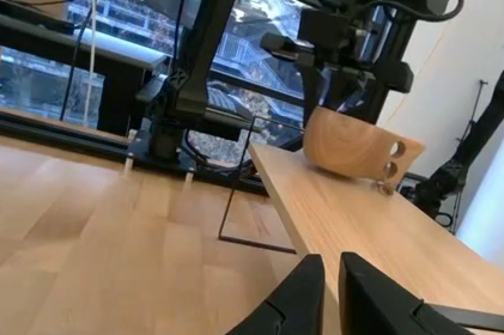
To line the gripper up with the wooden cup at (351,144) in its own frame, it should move 55 millimeters right and 37 millimeters down.
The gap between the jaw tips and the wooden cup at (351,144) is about 362 millimeters.
